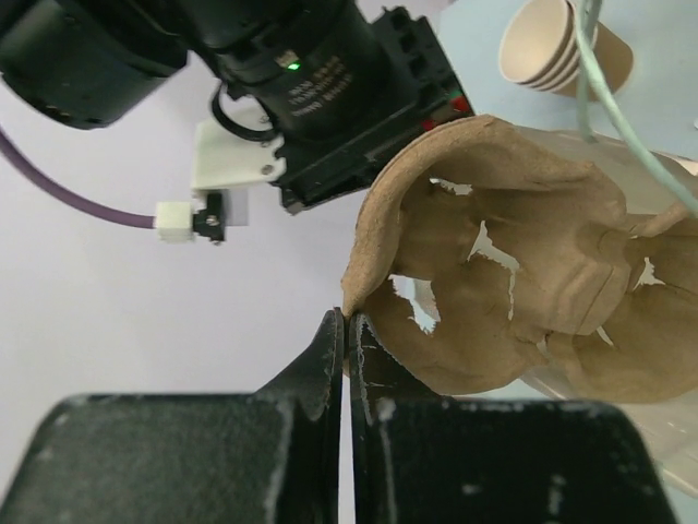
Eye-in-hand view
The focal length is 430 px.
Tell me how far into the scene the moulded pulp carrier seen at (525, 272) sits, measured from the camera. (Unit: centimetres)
17.3
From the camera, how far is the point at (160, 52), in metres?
0.165
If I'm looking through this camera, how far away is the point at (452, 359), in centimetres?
16.5
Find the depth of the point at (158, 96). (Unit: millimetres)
633
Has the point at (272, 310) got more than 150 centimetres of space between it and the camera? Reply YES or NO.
NO
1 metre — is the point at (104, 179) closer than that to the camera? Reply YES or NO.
YES
